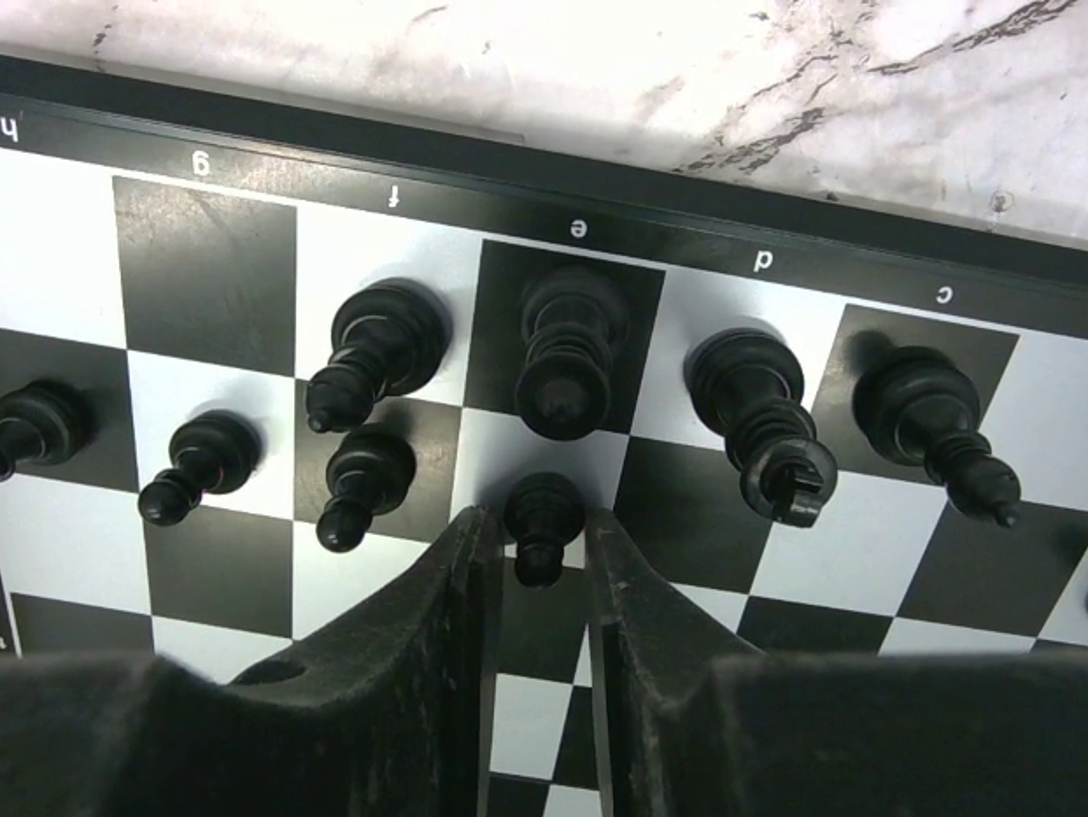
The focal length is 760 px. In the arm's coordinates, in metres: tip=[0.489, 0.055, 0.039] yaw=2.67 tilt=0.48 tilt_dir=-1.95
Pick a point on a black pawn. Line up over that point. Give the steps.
Black pawn: at (41, 416)
Spot straight below the gripper: (541, 521)
Error right in the picture: about -0.093 m
Error up in the picture: about 0.023 m
Picture right, in the arm's axes = (cos(yaw), sin(yaw)) = (cos(2.67), sin(2.67)) = (-0.891, 0.454)
Picture up, in the arm's axes = (-sin(yaw), cos(yaw)) = (-0.454, -0.891)
Move = error right * picture right + error up * picture up = -0.093 * (-0.891, 0.454) + 0.023 * (-0.454, -0.891) = (0.072, -0.063) m
Target = tip + move = (0.489, 0.055) + (0.072, -0.063) = (0.561, -0.008) m
Length of the move = sqrt(0.072^2 + (-0.063)^2) = 0.096 m
Lined up before moving (within 0.02 m)? 0.096 >= 0.02, so no
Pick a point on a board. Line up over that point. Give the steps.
Board: at (128, 249)
Spot straight below the gripper: (541, 521)
Error right in the picture: about -0.071 m
Error up in the picture: about 0.053 m
Picture right, in the arm's axes = (cos(yaw), sin(yaw)) = (cos(2.67), sin(2.67)) = (-0.891, 0.454)
Picture up, in the arm's axes = (-sin(yaw), cos(yaw)) = (-0.454, -0.891)
Move = error right * picture right + error up * picture up = -0.071 * (-0.891, 0.454) + 0.053 * (-0.454, -0.891) = (0.039, -0.079) m
Target = tip + move = (0.489, 0.055) + (0.039, -0.079) = (0.528, -0.024) m
Length of the move = sqrt(0.039^2 + (-0.079)^2) = 0.088 m
Lined up before moving (within 0.02 m)? 0.088 >= 0.02, so no
